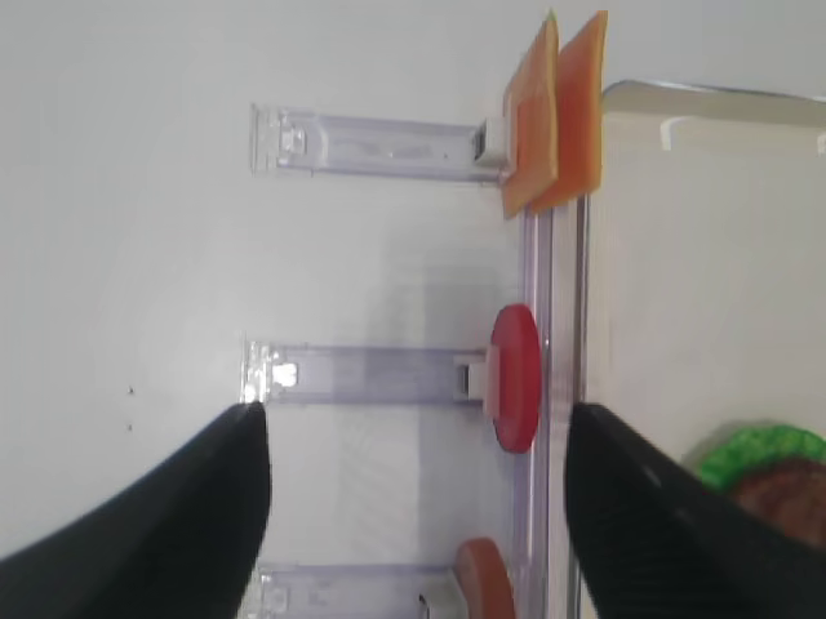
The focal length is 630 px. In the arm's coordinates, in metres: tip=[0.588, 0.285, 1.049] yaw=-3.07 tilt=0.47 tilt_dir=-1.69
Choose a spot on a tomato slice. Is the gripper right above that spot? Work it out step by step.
Tomato slice: pixel (516, 374)
Where the gripper would land: (371, 366)
Gap right in the image ~ 0.071 m
Gap up in the image ~ -0.002 m
Image right, in the arm's axes = (cos(yaw), sin(yaw)) = (cos(-3.07), sin(-3.07)) = (-0.997, -0.072)
Image up, in the arm's axes = (-sin(yaw), cos(yaw)) = (0.072, -0.997)
Move = gap right * image right + gap up * image up = 0.071 * (-0.997, -0.072) + (-0.002) * (0.072, -0.997) = (-0.071, -0.003) m
New position = tip + move = (0.588, 0.285) + (-0.071, -0.003) = (0.517, 0.282) m
Distance to move = sqrt((-0.071)**2 + (-0.003)**2) = 0.071 m
Lined up (within 0.02 m)? 0.071 >= 0.02, so no
